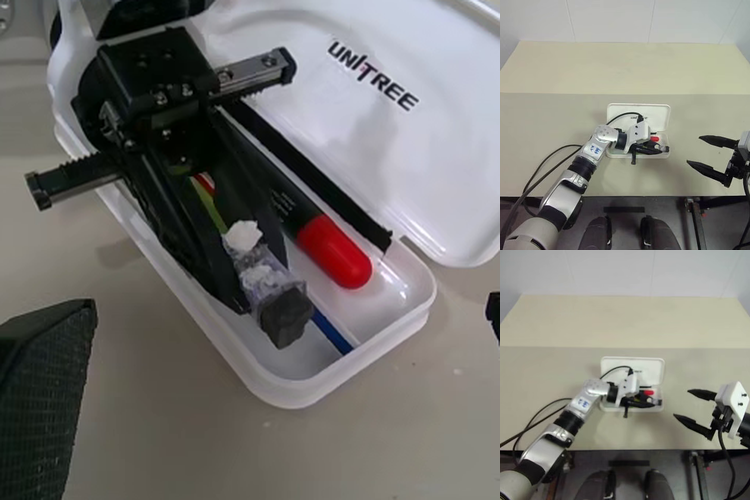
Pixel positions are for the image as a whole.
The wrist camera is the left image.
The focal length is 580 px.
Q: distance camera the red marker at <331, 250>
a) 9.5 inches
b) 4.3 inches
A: a)
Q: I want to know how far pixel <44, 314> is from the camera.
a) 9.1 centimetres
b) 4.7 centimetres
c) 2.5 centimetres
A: a)
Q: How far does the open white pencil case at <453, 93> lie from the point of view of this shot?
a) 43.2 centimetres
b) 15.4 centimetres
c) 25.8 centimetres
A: c)
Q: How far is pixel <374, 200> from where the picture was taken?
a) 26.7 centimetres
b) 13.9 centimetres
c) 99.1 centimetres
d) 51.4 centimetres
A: a)
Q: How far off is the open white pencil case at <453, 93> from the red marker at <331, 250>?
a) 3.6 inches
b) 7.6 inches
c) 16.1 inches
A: a)
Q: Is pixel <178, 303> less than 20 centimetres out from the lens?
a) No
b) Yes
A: a)
